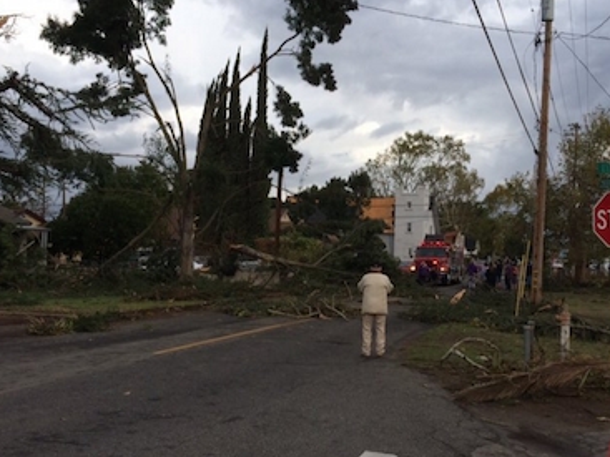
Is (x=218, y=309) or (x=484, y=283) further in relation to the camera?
(x=484, y=283)

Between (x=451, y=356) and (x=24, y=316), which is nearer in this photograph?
(x=451, y=356)

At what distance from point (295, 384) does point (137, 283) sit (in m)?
17.7

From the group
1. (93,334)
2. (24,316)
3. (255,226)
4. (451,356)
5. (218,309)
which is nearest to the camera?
(451,356)

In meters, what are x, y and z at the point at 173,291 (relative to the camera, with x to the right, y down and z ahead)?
(-4.12, 1.99, 24.65)

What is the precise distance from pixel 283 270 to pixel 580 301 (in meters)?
13.2

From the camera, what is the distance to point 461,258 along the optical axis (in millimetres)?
52985

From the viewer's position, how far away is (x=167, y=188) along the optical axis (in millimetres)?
38367

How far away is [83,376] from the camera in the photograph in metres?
10.3

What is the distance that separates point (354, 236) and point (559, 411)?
59.3ft

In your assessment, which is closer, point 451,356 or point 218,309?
point 451,356

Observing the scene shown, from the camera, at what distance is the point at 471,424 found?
8218mm

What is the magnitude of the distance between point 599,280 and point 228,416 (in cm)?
4645

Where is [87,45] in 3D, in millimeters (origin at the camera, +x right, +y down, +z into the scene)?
(-8048, -6767, 29209)

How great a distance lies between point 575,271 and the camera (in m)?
45.1

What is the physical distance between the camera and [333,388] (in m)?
9.95

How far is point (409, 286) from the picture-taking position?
2849 cm

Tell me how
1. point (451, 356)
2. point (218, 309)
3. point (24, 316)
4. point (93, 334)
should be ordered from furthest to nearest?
point (218, 309)
point (24, 316)
point (93, 334)
point (451, 356)

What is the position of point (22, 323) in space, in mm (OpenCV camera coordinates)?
(-6305, 2120, 17664)

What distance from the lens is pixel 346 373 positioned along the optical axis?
36.9ft

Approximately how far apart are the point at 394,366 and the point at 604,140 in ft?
123

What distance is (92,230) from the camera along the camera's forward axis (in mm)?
41034

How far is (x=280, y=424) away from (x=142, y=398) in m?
1.97
